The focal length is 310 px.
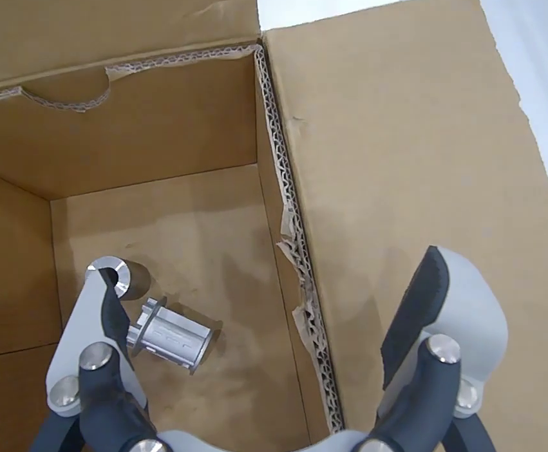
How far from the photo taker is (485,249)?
0.147 m

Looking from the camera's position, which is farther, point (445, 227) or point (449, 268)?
point (445, 227)

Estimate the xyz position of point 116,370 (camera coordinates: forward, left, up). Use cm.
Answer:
(7.8, 4.0, -3.7)

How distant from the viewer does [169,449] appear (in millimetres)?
57

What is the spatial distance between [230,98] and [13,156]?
6.66 inches

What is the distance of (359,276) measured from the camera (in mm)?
150

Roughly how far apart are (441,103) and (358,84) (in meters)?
0.045

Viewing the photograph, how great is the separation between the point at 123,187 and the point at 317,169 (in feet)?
0.759

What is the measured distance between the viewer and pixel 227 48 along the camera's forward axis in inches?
7.09

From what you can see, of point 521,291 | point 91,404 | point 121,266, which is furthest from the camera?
point 121,266

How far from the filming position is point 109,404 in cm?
6.8

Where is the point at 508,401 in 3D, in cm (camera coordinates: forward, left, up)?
(13.5, -10.9, -8.2)

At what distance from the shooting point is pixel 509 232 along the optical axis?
0.481ft

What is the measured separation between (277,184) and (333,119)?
45 mm

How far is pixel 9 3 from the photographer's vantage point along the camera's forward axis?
13.8cm

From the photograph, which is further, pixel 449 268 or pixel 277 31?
pixel 277 31

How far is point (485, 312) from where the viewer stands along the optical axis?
0.252 feet

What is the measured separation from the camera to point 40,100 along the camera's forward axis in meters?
0.187

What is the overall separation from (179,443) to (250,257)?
239mm

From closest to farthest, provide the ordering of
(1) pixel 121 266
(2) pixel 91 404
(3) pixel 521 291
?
1. (2) pixel 91 404
2. (3) pixel 521 291
3. (1) pixel 121 266

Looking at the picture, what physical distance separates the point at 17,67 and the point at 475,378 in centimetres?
25.0

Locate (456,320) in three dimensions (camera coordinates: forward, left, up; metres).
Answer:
(0.075, -0.045, -0.024)
